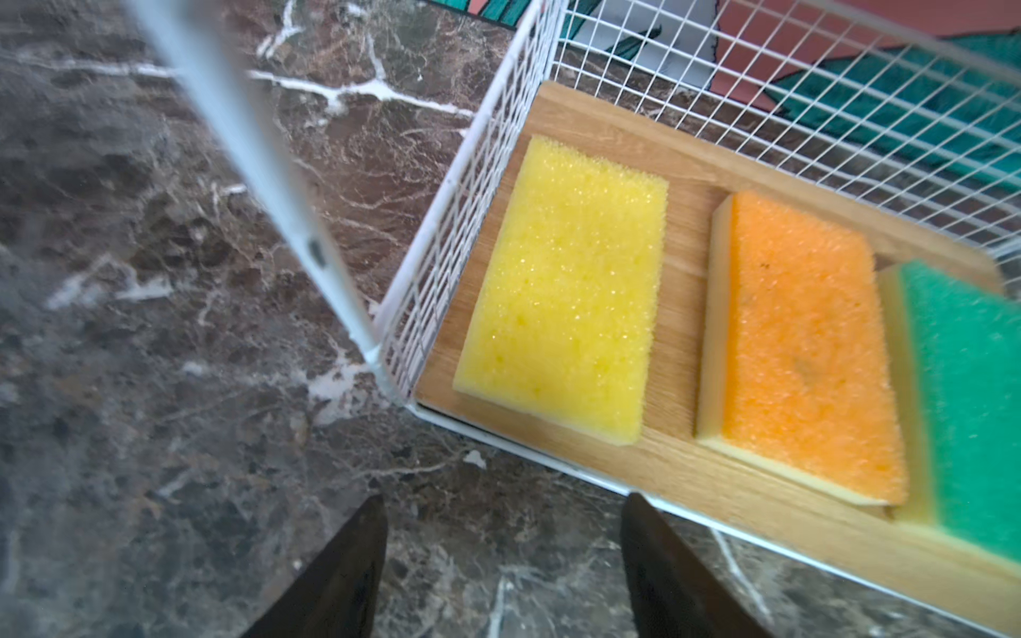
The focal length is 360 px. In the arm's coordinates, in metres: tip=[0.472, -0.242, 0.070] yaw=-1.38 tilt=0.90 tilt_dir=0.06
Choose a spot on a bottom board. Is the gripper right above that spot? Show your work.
Bottom board: at (719, 485)
Where the gripper would land: (474, 504)
Offset right in the image ≈ 0.097 m
Offset up in the image ≈ 0.006 m
Image right, in the arm's axes = (cos(yaw), sin(yaw)) = (cos(-1.38), sin(-1.38)) = (0.190, -0.982)
Image up, in the arm's axes = (-sin(yaw), cos(yaw)) = (0.982, 0.190)
Move = offset right × image right + offset up × image up = 0.097 × (0.190, -0.982) + 0.006 × (0.982, 0.190) = (0.024, -0.094) m
Target = tip + move = (0.472, -0.242) + (0.024, -0.094) = (0.496, -0.336) m
Distance to move = √(0.024² + (-0.094)²) = 0.097 m
Lined up (within 0.02 m)? 0.097 ≥ 0.02, so no
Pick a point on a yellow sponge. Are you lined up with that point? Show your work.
Yellow sponge: at (570, 293)
Where the gripper would land: (474, 504)
Offset right in the image ≈ 0.034 m
Offset up in the image ≈ 0.073 m
Image right, in the arm's axes = (cos(yaw), sin(yaw)) = (cos(-1.38), sin(-1.38)) = (0.190, -0.982)
Image up, in the arm's axes = (-sin(yaw), cos(yaw)) = (0.982, 0.190)
Move = offset right × image right + offset up × image up = 0.034 × (0.190, -0.982) + 0.073 × (0.982, 0.190) = (0.078, -0.020) m
Target = tip + move = (0.472, -0.242) + (0.078, -0.020) = (0.550, -0.262) m
Distance to move = √(0.078² + (-0.020)²) = 0.081 m
Lined up (within 0.02 m)? 0.081 ≥ 0.02, so no
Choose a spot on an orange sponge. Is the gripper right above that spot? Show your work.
Orange sponge: at (801, 354)
Where the gripper would land: (474, 504)
Offset right in the image ≈ 0.132 m
Offset up in the image ≈ 0.052 m
Image right, in the arm's axes = (cos(yaw), sin(yaw)) = (cos(-1.38), sin(-1.38)) = (0.190, -0.982)
Image up, in the arm's axes = (-sin(yaw), cos(yaw)) = (0.982, 0.190)
Move = offset right × image right + offset up × image up = 0.132 × (0.190, -0.982) + 0.052 × (0.982, 0.190) = (0.076, -0.120) m
Target = tip + move = (0.472, -0.242) + (0.076, -0.120) = (0.548, -0.362) m
Distance to move = √(0.076² + (-0.120)²) = 0.142 m
Lined up (within 0.02 m)? 0.142 ≥ 0.02, so no
